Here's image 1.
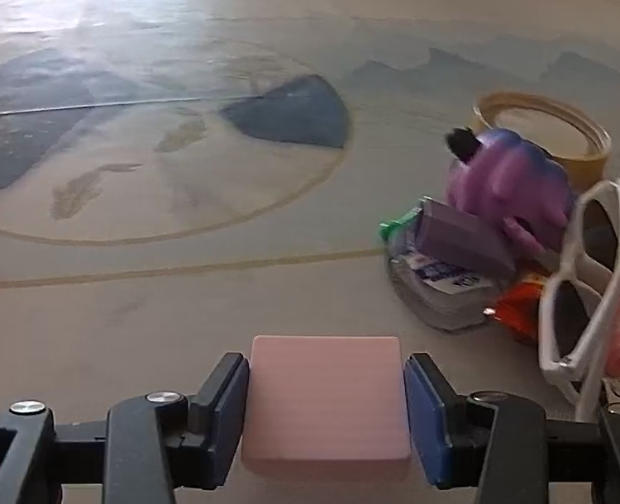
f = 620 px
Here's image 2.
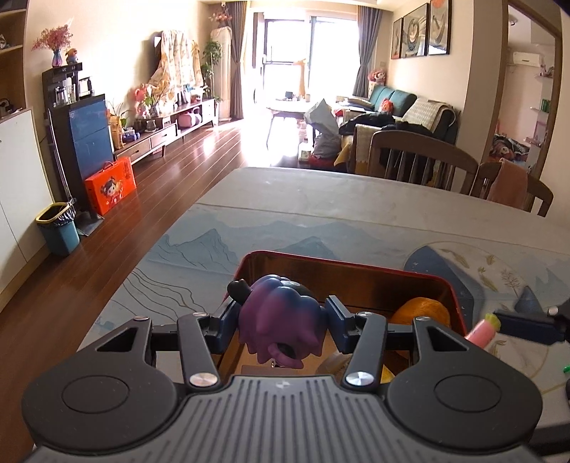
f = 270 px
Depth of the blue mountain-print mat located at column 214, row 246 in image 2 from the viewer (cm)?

32.8

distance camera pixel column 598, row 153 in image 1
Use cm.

29.2

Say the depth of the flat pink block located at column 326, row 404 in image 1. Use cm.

14.6

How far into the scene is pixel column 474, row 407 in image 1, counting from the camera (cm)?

11.2

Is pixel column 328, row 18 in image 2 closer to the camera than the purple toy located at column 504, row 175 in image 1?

no

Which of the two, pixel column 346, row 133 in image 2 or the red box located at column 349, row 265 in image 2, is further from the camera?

pixel column 346, row 133 in image 2

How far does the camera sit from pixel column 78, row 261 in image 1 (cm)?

22.6

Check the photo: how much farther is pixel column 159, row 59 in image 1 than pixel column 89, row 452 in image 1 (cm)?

28.6

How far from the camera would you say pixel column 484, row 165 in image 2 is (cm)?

76.8

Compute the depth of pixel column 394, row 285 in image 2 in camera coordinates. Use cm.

21.4

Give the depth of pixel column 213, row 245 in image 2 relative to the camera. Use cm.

32.7

